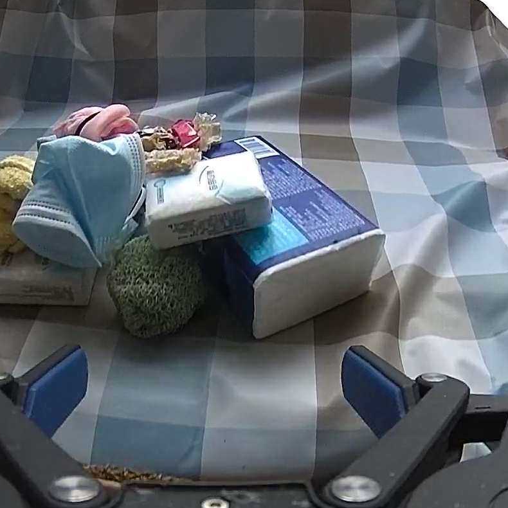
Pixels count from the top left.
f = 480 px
**Question:** Jaw opening for the green knitted scrubber?
**Answer:** approximately 5.9cm

**Question:** How far is the blue face mask at pixel (78, 204) away from the green knitted scrubber at pixel (155, 287)?
**Answer:** approximately 6.8cm

**Question:** The large blue tissue box — depth?
**Answer:** approximately 29.1cm

